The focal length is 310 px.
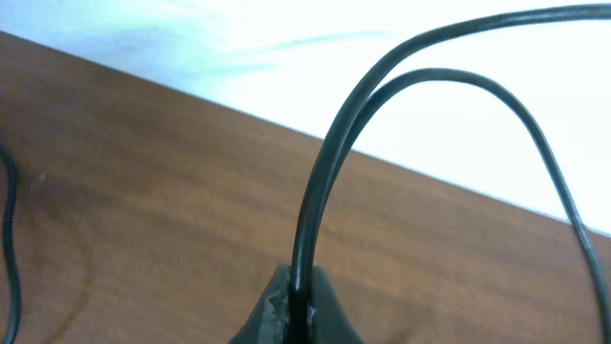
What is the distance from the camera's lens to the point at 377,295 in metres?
0.286

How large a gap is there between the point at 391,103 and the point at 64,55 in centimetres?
40.2

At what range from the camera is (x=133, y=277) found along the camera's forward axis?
0.864 feet

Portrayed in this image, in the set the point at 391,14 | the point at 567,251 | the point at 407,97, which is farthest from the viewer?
the point at 567,251

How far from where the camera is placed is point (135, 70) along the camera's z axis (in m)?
0.370

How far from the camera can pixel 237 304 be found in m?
0.264

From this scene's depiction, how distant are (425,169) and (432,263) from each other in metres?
0.110

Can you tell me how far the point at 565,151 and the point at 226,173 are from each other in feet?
1.091

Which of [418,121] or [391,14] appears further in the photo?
[418,121]

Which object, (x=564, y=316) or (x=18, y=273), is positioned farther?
(x=564, y=316)

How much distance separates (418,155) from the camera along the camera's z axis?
34.9 cm

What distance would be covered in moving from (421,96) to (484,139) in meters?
0.082

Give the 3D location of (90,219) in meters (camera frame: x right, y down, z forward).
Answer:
(-0.200, 0.043, 0.284)

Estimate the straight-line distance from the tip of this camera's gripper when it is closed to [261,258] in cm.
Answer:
20.2

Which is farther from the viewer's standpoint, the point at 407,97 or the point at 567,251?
the point at 567,251

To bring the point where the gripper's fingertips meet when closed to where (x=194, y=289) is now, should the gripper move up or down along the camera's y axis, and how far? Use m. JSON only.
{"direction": "down", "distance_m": 0.066}

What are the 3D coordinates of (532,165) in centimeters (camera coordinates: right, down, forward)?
(23.1, -0.7, 31.4)

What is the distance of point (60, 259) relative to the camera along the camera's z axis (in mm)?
262

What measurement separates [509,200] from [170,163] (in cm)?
38.8

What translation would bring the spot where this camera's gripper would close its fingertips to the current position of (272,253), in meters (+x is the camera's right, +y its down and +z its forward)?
(-0.031, 0.042, 0.197)

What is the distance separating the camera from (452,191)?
1.184 feet

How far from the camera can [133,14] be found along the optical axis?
306mm

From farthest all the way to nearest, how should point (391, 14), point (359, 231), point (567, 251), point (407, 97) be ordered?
point (567, 251) > point (359, 231) > point (407, 97) > point (391, 14)

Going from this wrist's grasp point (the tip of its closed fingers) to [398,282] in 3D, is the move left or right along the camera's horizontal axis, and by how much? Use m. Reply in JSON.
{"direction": "right", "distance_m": 0.089}

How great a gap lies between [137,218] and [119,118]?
130mm

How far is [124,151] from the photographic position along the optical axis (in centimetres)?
32.6

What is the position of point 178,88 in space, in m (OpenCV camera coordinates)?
(-0.156, -0.102, 0.375)
